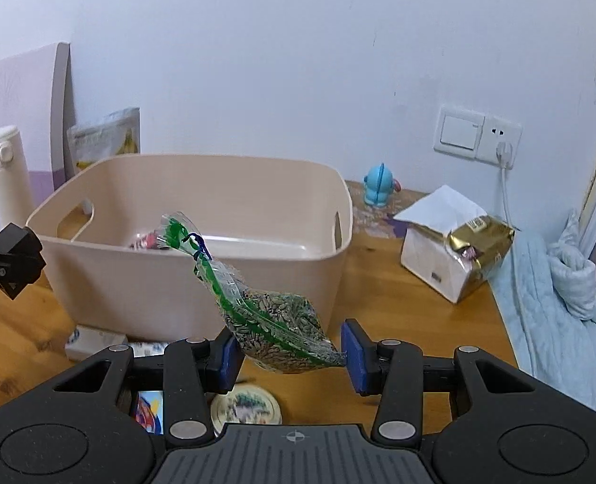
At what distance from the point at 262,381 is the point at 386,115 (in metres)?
0.50

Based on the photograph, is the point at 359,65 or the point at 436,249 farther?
the point at 359,65

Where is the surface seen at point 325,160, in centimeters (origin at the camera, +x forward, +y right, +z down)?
(65.8, 5.2, -15.4)

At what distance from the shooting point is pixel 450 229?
391mm

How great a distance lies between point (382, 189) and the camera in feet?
1.86

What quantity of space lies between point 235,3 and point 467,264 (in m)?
0.56

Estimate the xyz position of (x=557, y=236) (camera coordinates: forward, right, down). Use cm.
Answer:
(64.9, 59.1, -1.4)

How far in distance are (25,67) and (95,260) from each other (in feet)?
2.36

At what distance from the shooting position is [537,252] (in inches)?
18.71

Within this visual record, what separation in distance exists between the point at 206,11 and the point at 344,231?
0.52m

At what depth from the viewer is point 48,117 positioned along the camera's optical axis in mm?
598

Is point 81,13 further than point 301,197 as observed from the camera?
Yes

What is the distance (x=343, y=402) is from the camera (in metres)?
0.27

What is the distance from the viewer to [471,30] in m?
0.48

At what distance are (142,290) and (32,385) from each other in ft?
0.52

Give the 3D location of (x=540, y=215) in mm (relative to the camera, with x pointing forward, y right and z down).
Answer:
(634, 525, -58)

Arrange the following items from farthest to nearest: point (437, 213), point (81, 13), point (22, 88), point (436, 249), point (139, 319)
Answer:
point (22, 88) → point (81, 13) → point (437, 213) → point (436, 249) → point (139, 319)

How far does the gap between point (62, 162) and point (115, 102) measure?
0.627 feet

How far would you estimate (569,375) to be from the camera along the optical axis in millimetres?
343

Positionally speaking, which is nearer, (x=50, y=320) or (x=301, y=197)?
(x=50, y=320)

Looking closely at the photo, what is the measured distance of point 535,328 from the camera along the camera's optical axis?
0.40 metres

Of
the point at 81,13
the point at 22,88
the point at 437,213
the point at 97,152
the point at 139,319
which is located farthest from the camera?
the point at 22,88

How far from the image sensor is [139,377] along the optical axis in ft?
0.28
